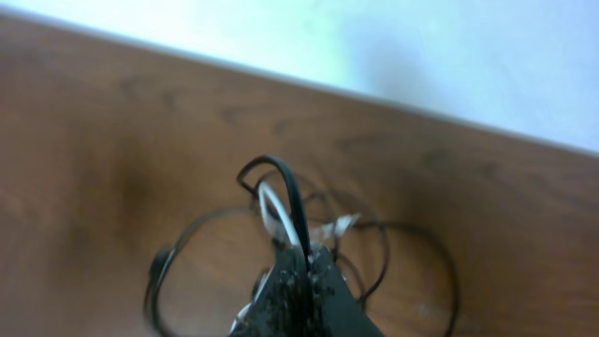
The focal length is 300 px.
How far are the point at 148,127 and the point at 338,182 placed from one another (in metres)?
0.333

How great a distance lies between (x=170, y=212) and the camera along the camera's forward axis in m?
0.447

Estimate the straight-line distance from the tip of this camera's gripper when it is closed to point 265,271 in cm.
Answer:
33.5

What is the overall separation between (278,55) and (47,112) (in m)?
0.419

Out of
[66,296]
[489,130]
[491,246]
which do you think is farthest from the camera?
[489,130]

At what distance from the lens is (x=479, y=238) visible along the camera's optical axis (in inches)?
17.12

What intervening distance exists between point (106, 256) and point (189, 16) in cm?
38.0

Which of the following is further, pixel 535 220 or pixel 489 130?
pixel 489 130

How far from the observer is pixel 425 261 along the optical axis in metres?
0.418

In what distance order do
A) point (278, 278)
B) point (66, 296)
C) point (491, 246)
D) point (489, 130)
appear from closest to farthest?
point (278, 278), point (66, 296), point (491, 246), point (489, 130)

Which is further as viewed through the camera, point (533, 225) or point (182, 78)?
point (182, 78)

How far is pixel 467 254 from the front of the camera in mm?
424

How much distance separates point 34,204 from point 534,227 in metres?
0.745

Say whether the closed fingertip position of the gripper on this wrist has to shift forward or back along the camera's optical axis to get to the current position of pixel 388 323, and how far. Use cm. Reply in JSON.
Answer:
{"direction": "forward", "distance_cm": 28.8}

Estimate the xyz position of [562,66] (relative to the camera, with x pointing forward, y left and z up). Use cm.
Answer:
(36.5, -32.3, 12.2)

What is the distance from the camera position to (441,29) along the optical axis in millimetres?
371

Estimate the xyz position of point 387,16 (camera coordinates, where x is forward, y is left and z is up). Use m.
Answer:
(0.378, -0.114, 0.189)

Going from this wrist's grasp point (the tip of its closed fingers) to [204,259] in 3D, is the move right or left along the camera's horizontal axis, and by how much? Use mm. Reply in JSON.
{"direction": "left", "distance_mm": 126}

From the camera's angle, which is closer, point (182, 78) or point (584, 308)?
point (584, 308)

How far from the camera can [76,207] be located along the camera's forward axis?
1.469 ft

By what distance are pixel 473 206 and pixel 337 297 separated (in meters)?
0.467

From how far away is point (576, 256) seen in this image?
1.391ft

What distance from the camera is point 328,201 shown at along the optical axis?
457mm

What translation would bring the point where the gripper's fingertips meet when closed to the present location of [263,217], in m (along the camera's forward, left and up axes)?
(0.340, 0.047, -0.037)

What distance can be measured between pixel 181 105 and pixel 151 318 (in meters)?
0.341

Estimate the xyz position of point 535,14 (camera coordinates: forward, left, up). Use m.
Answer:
(0.328, -0.260, 0.166)

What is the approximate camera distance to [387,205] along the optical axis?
0.456 meters
